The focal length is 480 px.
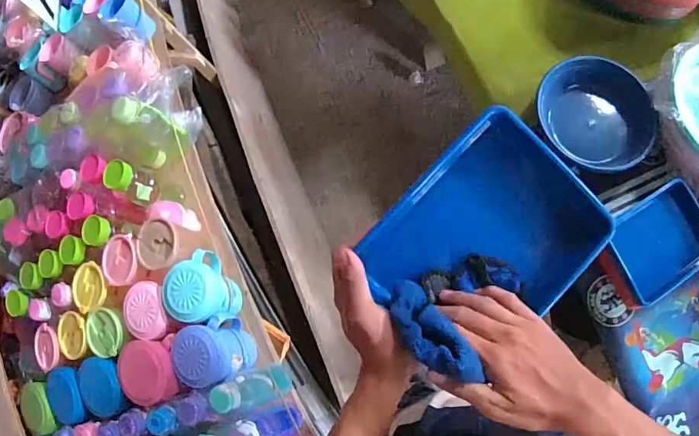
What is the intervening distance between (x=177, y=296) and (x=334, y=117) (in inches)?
44.24

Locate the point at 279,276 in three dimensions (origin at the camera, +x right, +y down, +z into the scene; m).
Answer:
(-0.224, 0.184, 1.484)

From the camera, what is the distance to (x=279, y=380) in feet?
2.590

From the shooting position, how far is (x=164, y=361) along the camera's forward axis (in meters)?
0.734

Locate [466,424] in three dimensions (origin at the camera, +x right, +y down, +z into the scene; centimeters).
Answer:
(11.8, 21.7, 45.3)

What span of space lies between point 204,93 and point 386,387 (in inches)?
58.78

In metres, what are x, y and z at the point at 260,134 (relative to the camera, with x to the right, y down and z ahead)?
(-0.300, -0.274, 1.543)

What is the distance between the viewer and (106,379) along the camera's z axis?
2.439 feet

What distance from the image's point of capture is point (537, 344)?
0.364 meters

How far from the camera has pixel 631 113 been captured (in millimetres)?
886

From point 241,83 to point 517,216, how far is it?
138.5 centimetres

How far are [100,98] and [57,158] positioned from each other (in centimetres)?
15.5

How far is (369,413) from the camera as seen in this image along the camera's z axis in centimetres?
41.6

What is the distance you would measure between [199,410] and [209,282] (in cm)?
21.3

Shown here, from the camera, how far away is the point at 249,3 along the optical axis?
2.000 meters

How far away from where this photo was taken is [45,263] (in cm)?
79.2

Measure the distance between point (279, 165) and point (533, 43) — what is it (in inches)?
34.85

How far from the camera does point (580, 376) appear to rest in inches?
13.69
